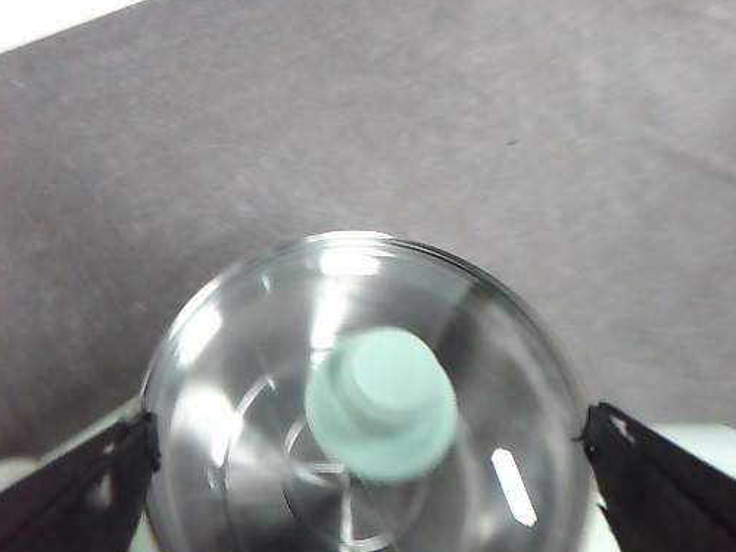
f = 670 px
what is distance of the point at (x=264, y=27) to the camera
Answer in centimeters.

I'd say 54.7 centimeters.

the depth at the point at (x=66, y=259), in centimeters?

Approximately 41.2 centimeters.

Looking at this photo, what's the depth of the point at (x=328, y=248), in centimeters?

Approximately 27.5 centimeters.

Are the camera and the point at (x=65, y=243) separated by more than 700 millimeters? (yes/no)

no

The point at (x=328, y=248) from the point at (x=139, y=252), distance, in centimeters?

Somewhere around 19.4 centimeters.

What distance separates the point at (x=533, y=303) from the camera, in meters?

It's roughly 0.444 meters from the lens.

